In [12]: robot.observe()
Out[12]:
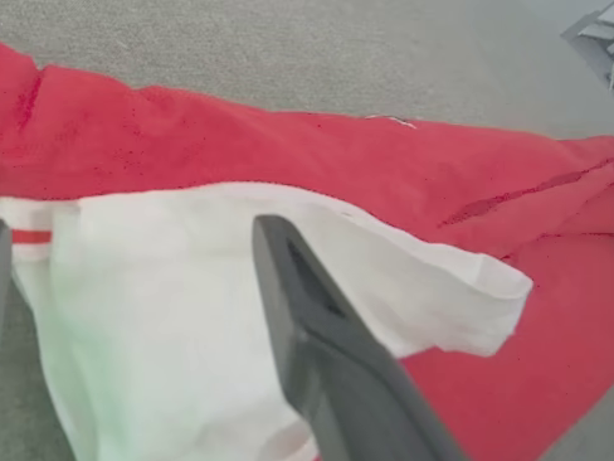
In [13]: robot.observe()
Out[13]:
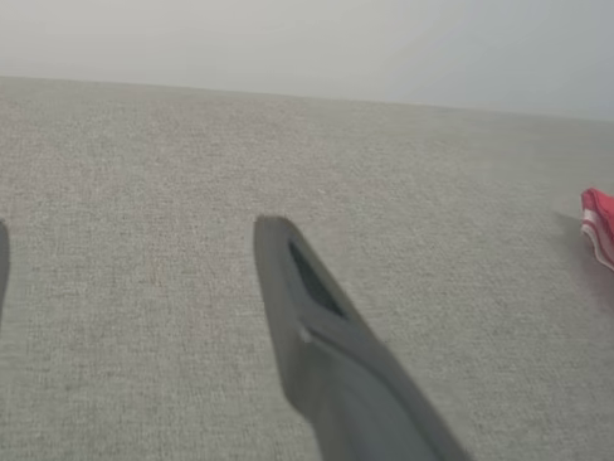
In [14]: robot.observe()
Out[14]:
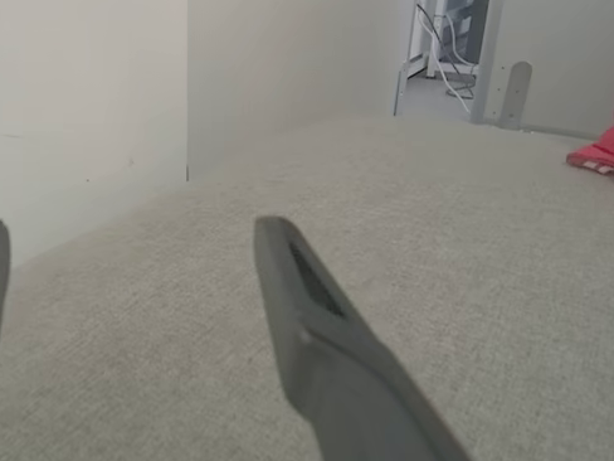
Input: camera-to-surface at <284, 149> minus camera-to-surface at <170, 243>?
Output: Along the optical axis, the surface at <284, 149> lies beyond the surface at <170, 243> by 13.3 cm.
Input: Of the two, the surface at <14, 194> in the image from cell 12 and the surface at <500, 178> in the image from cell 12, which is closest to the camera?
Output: Between the surface at <14, 194> in the image from cell 12 and the surface at <500, 178> in the image from cell 12, the one closer to the camera is the surface at <14, 194> in the image from cell 12.
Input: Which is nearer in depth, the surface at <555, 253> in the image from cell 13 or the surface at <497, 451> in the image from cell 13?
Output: Of the two, the surface at <555, 253> in the image from cell 13 and the surface at <497, 451> in the image from cell 13, the one nearest the camera is the surface at <497, 451> in the image from cell 13.
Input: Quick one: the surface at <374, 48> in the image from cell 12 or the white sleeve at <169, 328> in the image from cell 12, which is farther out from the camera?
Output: Between the surface at <374, 48> in the image from cell 12 and the white sleeve at <169, 328> in the image from cell 12, the one that lies farther from the camera is the surface at <374, 48> in the image from cell 12.
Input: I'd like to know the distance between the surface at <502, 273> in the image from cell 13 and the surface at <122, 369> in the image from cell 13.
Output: The estimated distance from the surface at <122, 369> in the image from cell 13 to the surface at <502, 273> in the image from cell 13 is 19.5 cm.
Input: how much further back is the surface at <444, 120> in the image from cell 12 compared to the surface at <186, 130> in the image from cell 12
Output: Relative to the surface at <186, 130> in the image from cell 12, the surface at <444, 120> in the image from cell 12 is further back by 13.8 cm.
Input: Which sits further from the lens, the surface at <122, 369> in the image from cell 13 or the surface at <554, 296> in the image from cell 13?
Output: Of the surface at <554, 296> in the image from cell 13 and the surface at <122, 369> in the image from cell 13, the one farther from the camera is the surface at <554, 296> in the image from cell 13.
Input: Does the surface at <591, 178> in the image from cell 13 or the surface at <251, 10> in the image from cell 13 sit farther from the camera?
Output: Comparing how far the surface at <591, 178> in the image from cell 13 and the surface at <251, 10> in the image from cell 13 are from the camera, the farther is the surface at <251, 10> in the image from cell 13.
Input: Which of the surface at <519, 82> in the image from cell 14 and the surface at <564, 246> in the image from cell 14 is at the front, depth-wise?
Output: Of the surface at <519, 82> in the image from cell 14 and the surface at <564, 246> in the image from cell 14, the one in front from the camera's view is the surface at <564, 246> in the image from cell 14.
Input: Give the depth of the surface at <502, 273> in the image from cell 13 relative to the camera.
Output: Relative to the camera, the surface at <502, 273> in the image from cell 13 sits at a depth of 34.3 cm.
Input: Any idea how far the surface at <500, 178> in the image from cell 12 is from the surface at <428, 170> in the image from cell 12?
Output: A straight line from the surface at <500, 178> in the image from cell 12 to the surface at <428, 170> in the image from cell 12 would be 5.0 cm long.
